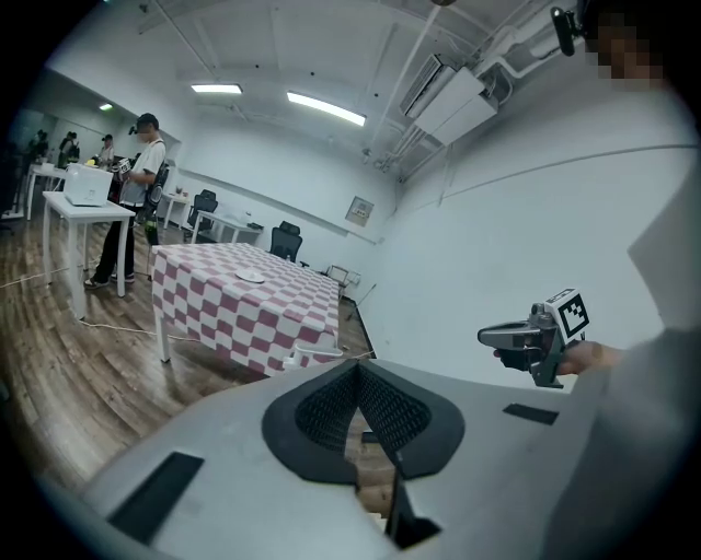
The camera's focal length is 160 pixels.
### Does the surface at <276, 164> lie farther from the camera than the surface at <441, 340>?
Yes

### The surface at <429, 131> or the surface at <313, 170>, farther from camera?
The surface at <313, 170>

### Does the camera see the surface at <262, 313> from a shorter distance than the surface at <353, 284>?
Yes

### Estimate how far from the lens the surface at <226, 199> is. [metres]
About 2.88 m

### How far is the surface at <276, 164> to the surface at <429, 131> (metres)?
About 2.96 m

